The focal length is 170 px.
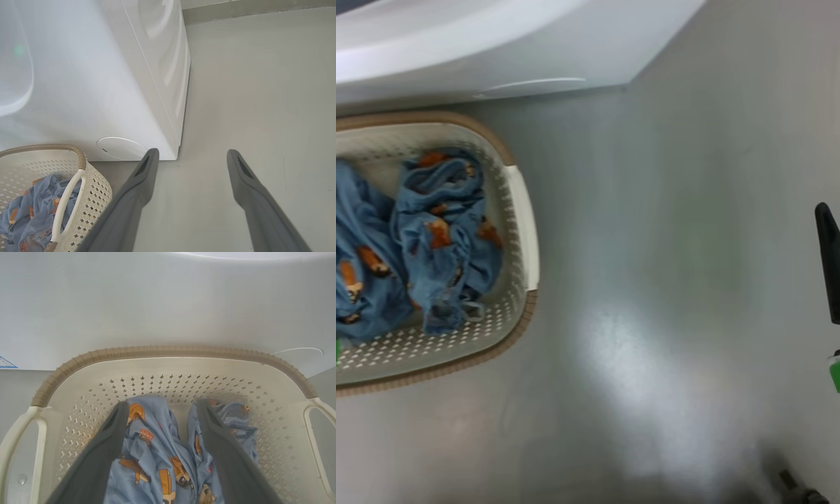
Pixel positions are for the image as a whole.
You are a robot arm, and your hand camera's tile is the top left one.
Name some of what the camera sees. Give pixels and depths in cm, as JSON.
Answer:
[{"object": "machine", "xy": [86, 87], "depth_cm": 23.6}, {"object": "clothes", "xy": [23, 213], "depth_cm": 34.5}, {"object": "basket", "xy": [96, 189], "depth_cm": 33.7}, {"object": "round white cover", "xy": [120, 149], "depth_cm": 37.5}]

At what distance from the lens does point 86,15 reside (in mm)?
160

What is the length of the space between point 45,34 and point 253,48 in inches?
23.54

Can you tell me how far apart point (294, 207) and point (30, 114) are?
487mm

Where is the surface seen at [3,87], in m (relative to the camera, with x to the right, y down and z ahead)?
(-0.261, -0.061, 0.286)

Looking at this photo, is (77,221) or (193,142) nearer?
(77,221)

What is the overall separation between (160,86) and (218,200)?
0.243 meters

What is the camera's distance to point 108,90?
235 mm

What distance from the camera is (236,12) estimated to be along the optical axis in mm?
672

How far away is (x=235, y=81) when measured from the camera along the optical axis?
499 millimetres

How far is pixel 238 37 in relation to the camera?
2.043 ft

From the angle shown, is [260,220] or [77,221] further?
[77,221]

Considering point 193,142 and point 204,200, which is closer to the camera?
point 204,200

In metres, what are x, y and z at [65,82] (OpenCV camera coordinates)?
(-0.132, -0.056, 0.233)

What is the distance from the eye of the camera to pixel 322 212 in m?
0.260

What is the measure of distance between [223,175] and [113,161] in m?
0.261

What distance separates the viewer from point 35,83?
239 millimetres

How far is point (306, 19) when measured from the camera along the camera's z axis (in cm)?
57.4
